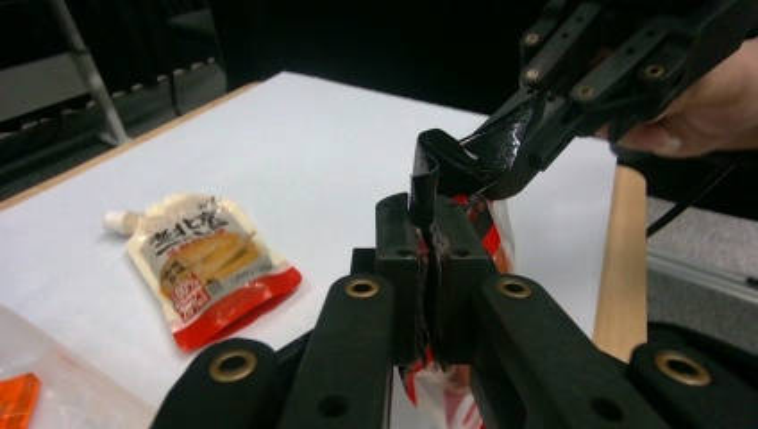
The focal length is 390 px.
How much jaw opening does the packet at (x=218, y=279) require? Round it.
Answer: ~9 cm
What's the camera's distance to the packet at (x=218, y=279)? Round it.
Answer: ~27 cm
